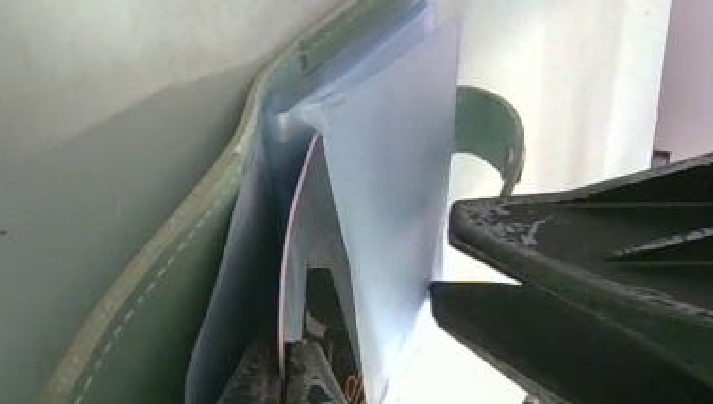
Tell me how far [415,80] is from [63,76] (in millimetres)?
95

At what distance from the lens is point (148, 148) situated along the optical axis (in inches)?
5.14

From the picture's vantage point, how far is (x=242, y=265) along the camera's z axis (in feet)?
0.469

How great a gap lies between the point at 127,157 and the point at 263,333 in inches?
1.66

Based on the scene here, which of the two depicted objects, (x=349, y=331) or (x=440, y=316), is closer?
(x=349, y=331)

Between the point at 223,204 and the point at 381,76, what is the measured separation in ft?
0.173

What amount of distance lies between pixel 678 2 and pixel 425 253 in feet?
1.777

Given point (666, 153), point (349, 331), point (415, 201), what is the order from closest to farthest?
point (349, 331) < point (415, 201) < point (666, 153)

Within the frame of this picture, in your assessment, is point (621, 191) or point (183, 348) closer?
point (183, 348)

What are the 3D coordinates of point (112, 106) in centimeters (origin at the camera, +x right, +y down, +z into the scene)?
(-3.7, -1.4, 12.2)

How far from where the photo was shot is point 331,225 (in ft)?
0.541

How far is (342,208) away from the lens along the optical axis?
169 mm

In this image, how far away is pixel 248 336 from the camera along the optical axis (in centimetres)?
14.6

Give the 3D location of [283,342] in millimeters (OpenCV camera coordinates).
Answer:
(-13, 24, 138)

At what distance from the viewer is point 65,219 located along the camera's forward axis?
0.117 meters

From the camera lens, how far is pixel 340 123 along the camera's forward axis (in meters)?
0.161

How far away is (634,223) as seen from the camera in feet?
0.661

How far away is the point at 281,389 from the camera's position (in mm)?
116

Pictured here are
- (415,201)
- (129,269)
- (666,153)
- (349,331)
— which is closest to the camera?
(129,269)

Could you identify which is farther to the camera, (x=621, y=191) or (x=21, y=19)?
(x=621, y=191)

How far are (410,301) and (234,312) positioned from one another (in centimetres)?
8.2

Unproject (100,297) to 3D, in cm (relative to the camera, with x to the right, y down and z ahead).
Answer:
(-4.1, 1.5, 12.5)
